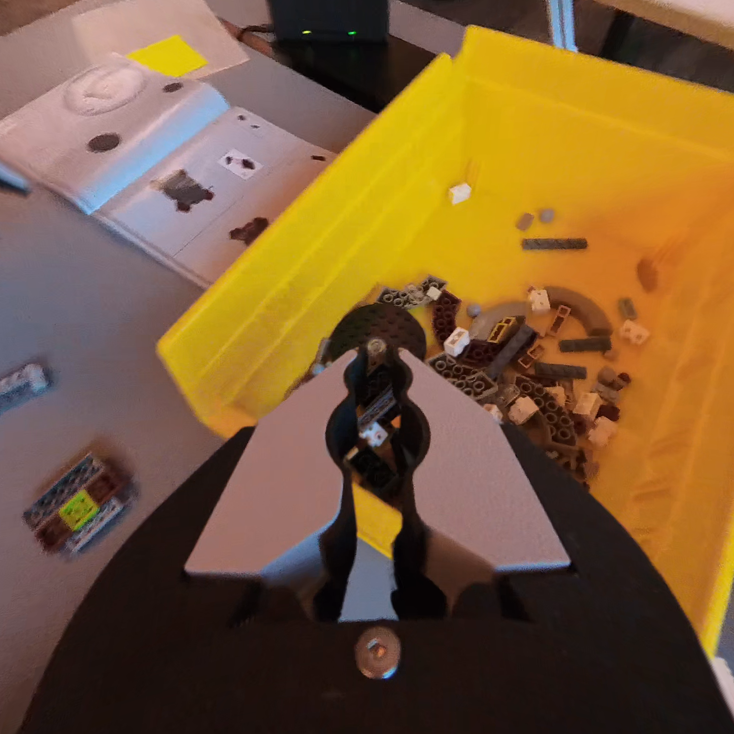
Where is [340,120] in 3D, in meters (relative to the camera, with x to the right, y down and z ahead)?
(-0.023, -0.239, 0.390)

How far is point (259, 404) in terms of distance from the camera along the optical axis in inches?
9.10

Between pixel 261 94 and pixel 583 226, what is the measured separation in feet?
1.14

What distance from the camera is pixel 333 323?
10.37 inches

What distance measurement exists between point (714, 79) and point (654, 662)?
2.26m

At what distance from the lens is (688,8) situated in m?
0.19

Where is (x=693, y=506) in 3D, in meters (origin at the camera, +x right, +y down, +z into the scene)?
(0.119, 0.051, 0.131)

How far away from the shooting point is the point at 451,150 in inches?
11.78

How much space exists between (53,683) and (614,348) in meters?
0.30

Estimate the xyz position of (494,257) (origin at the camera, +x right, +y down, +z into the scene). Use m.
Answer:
(0.100, -0.084, 0.298)

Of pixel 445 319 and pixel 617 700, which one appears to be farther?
pixel 445 319

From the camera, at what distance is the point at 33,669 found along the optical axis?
202mm

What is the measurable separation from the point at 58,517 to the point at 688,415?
0.33m

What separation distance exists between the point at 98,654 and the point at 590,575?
74 millimetres

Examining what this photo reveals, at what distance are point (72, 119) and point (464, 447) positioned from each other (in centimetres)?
53.2

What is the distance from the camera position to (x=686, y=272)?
0.25 metres

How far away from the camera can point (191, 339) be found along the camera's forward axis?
0.567 feet

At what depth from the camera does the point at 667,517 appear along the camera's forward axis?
14.1 cm

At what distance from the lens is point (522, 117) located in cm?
27.3
